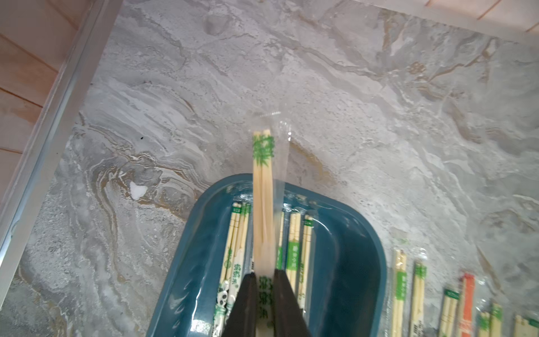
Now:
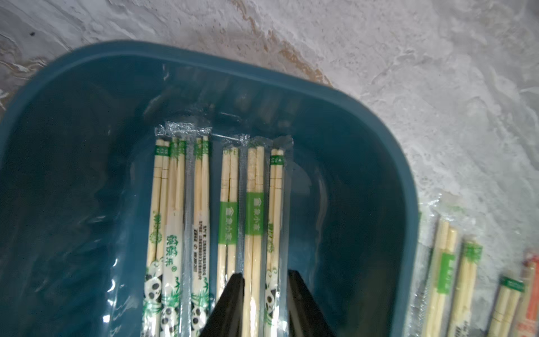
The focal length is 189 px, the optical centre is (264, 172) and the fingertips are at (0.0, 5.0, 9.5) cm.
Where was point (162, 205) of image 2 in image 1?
[233, 244]
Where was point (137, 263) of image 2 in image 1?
[213, 279]
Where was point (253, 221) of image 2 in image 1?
[292, 261]
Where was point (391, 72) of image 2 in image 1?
[358, 153]
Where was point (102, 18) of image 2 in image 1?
[182, 128]
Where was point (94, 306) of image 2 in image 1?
[189, 305]
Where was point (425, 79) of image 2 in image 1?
[380, 157]
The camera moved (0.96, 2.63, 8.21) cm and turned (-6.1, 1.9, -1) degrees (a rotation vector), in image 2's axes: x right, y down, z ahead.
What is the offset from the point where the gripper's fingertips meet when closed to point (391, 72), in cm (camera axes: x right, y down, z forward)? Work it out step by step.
In image 1: (358, 153)
Lens distortion: small
Without the rotation = (358, 153) rotated by (6.1, -1.9, 1) degrees = (352, 134)
Shift in y = 134 − 72 = 62 px
Pixels from centre = 134 − 172 = -38 px
Depth = (focal length × move down − pixels from centre × move ahead) / shift = (189 × 2.63 − (-38) × 8.21) / 62 = (497.07 − (-311.98)) / 62 = 809.05 / 62 = 13.0 cm
Right of the camera ≈ 8.7 cm
Down from the camera ≈ -6.4 cm
From the fingertips = (right, down, depth) − fingertips = (8.7, -6.4, 13.0) − (0.0, 5.0, 9.5) = (8.7, -11.4, 3.5) cm
If I closed now, would that point be between the fingertips? no
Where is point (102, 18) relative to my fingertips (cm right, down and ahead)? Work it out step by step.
In image 1: (182, 128)
Lens distortion: small
Without the rotation = (182, 128) rotated by (6.1, -1.9, 1) degrees = (173, 104)
Shift in y = 104 − 18 = 86 px
Pixels from centre = 104 − 172 = -68 px
Depth = (focal length × move down − pixels from centre × move ahead) / shift = (189 × 2.63 − (-68) × 8.21) / 86 = (497.07 − (-558.28)) / 86 = 1055.35 / 86 = 12.3 cm
Right of the camera ≈ -10.6 cm
Down from the camera ≈ -9.4 cm
From the fingertips = (right, down, depth) − fingertips = (-10.6, -9.4, 12.3) − (0.0, 5.0, 9.5) = (-10.6, -14.4, 2.8) cm
If I closed now, would that point be between the fingertips? no
